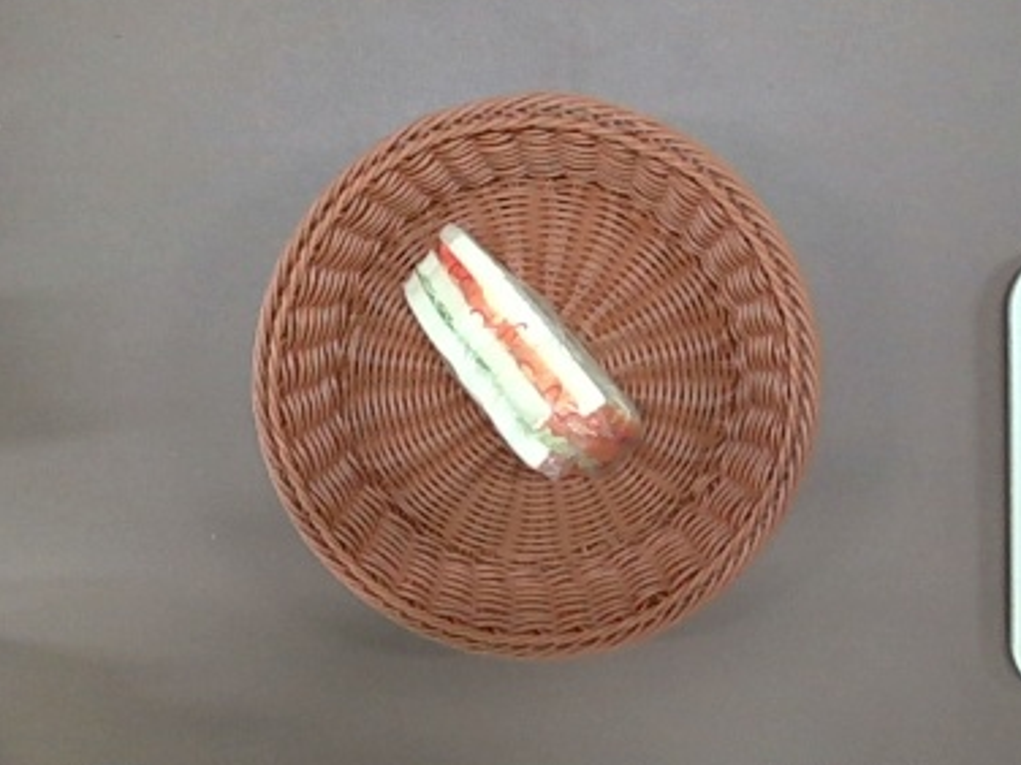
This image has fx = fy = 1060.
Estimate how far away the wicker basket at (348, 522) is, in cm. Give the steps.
Physical span ≈ 29.2 cm
Opposite edges: (253, 375), (818, 375)
Span in the image = 818 - 253 = 565 px
Depth = focal length · physical span / span in the image = 1060 · 29.2 / 565 = 54.8 cm
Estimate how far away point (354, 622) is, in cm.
62.5
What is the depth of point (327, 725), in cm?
63.7
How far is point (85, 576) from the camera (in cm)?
62.0
